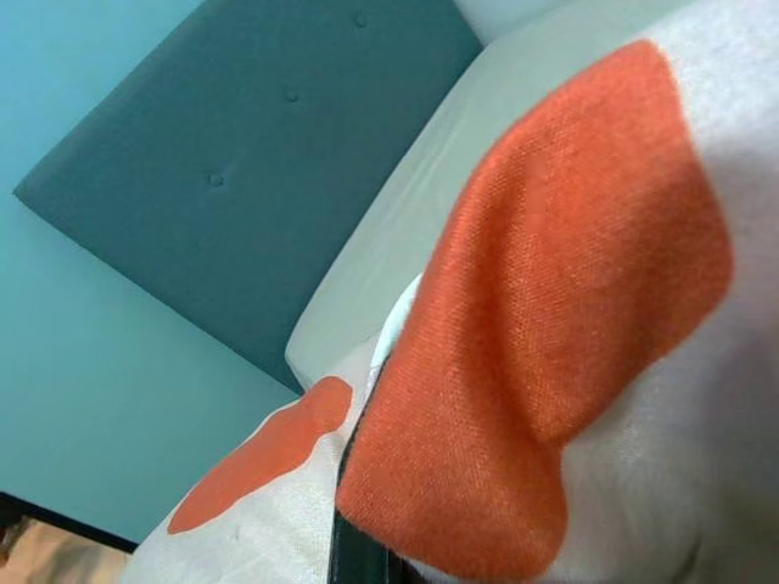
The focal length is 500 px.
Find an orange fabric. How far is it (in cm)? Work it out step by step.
Location: (579, 260)
Edges: (395, 549), (680, 109)
Apparent span = sqrt((680 - 395)**2 + (549 - 109)**2) = 524 px
True span ~ 6.3 cm
Depth = focal length * true span / apparent span = 500 * 6.3 / 524 = 6.0 cm
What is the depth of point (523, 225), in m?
0.061
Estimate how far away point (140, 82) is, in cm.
83.7
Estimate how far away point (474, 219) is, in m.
0.062
